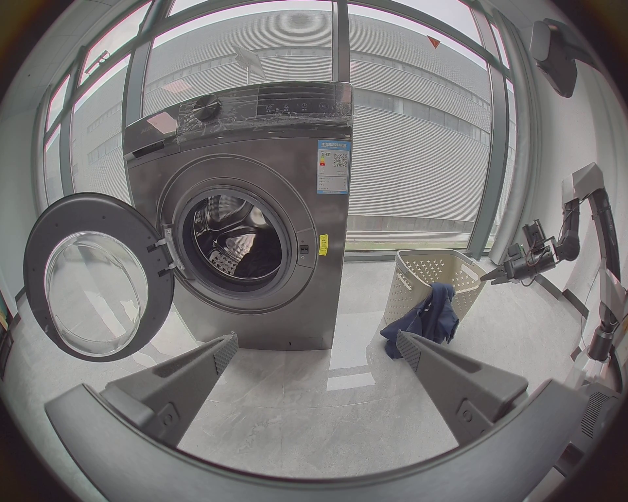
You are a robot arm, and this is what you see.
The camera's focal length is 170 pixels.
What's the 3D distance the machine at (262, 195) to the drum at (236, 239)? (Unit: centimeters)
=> They're about 42.6 centimeters apart.
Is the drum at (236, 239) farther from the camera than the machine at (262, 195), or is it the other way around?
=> The more distant is the drum.
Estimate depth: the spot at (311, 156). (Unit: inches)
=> Depth: 12.2 inches.
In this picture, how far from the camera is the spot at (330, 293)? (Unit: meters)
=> Approximately 0.473 meters.
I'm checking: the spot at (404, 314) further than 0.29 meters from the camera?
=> Yes.
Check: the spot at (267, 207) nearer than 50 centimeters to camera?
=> Yes.
